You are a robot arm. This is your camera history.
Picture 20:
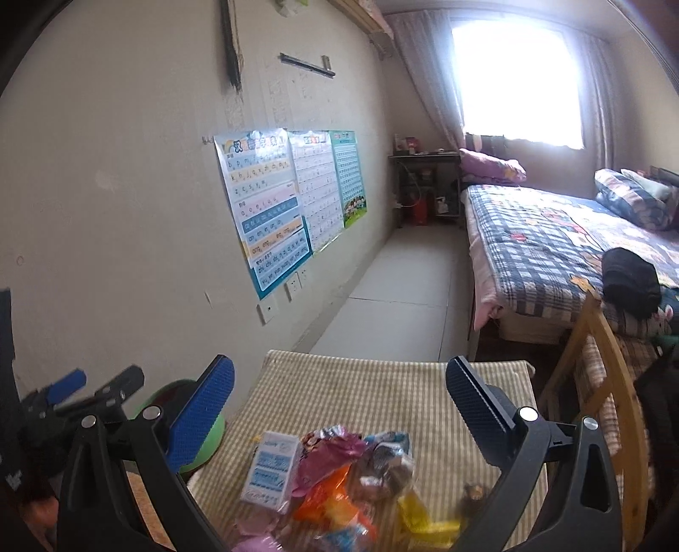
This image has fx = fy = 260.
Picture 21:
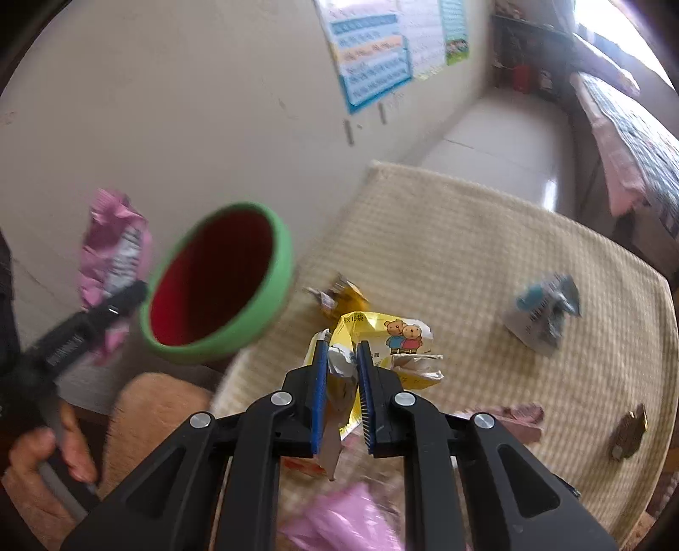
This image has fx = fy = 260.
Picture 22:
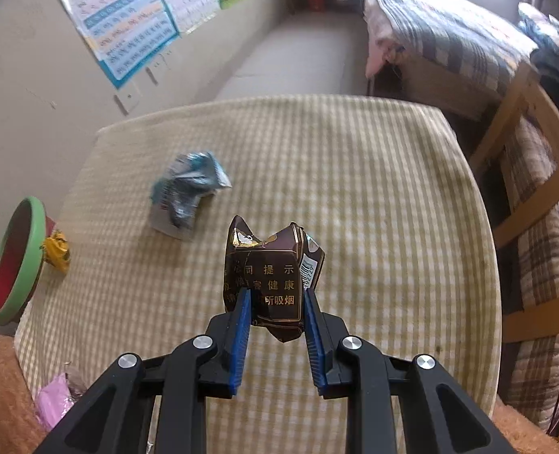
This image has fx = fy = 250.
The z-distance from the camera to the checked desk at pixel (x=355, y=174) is 224 mm.
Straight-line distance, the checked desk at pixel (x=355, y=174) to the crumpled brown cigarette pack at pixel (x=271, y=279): 151 mm.
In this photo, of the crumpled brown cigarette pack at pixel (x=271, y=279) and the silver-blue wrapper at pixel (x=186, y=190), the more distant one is the silver-blue wrapper.
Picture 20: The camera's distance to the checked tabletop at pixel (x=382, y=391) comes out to 444 mm.
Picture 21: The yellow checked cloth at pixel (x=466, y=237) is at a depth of 275 mm.
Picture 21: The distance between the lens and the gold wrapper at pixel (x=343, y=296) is 232 mm.
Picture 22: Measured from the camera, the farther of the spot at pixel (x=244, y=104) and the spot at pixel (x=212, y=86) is the spot at pixel (x=212, y=86).
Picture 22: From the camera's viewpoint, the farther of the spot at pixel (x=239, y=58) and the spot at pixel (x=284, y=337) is the spot at pixel (x=239, y=58).
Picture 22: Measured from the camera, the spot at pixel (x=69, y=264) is 230 mm away.
